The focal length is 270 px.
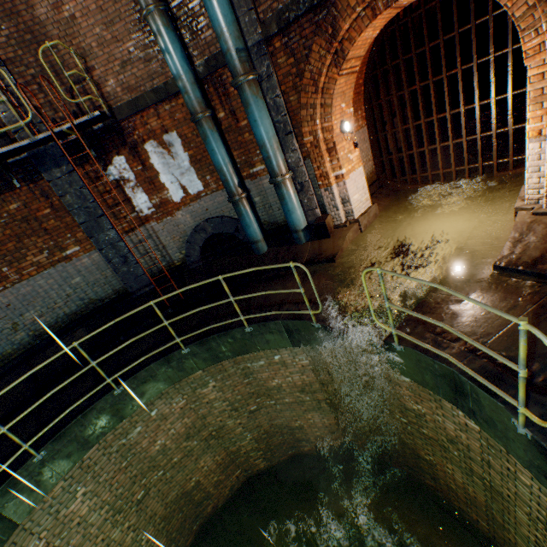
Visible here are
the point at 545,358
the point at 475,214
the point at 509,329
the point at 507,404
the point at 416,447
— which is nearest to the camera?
the point at 507,404

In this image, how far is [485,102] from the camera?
21.0 ft

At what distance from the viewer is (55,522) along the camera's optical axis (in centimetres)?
497

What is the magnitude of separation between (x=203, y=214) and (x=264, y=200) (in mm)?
1849

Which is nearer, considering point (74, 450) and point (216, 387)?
point (74, 450)

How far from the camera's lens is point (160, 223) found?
7.95 metres

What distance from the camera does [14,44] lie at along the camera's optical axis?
19.5 ft

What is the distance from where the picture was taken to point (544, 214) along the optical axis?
4359 millimetres

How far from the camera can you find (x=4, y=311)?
6.76 m

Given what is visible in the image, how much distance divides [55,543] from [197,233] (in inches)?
276

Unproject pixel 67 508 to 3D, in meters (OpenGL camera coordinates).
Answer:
(-3.86, -4.38, -5.11)

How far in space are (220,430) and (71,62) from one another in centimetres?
950

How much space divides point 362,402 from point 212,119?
289 inches

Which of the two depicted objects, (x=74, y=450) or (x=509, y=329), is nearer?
(x=509, y=329)

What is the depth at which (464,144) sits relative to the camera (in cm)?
705

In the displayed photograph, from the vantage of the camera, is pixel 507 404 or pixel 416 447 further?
pixel 416 447

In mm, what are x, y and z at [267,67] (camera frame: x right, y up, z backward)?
(-118, 4387, -5812)

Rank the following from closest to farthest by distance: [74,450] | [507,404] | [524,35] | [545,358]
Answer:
[507,404] → [545,358] → [524,35] → [74,450]

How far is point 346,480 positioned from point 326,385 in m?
4.42

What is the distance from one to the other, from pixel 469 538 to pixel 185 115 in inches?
463

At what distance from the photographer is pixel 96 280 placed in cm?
780

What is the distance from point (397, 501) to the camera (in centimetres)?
785

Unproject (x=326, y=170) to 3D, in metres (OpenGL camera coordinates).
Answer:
(1.27, 2.48, -6.59)
